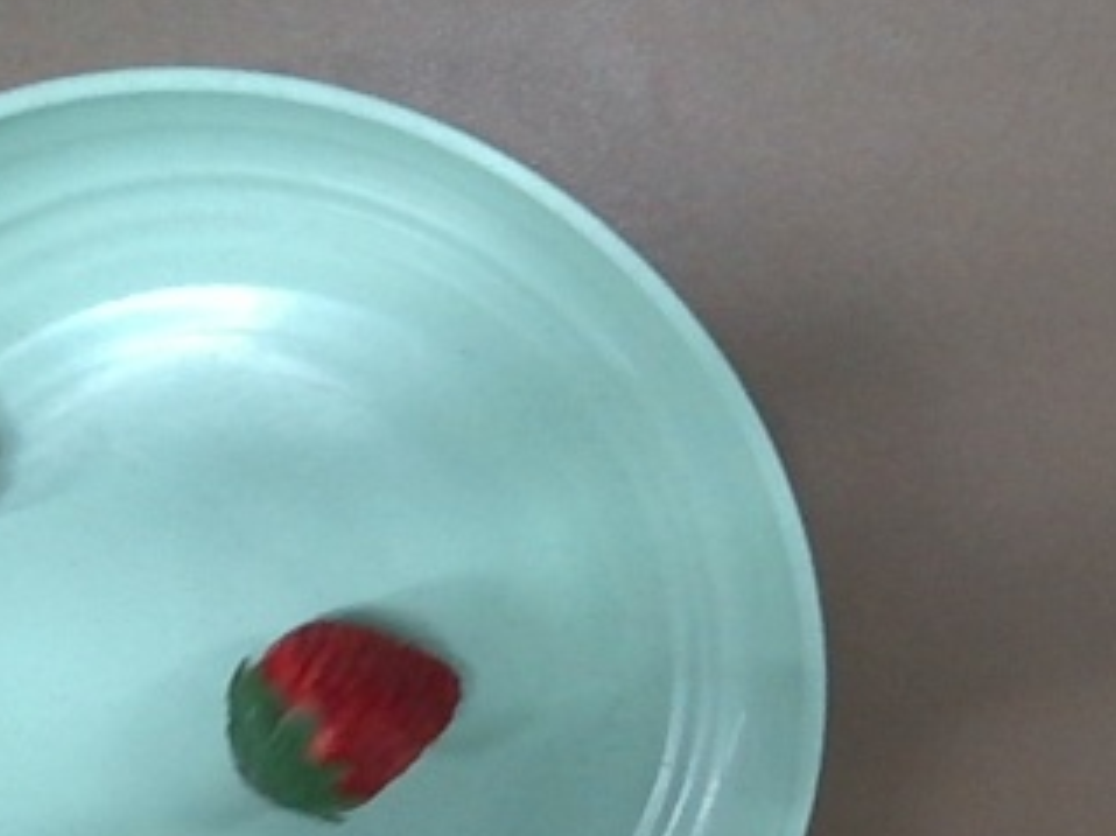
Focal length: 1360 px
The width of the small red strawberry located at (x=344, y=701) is 33 mm.
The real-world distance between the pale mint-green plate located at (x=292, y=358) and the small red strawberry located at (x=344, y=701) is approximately 58 mm.
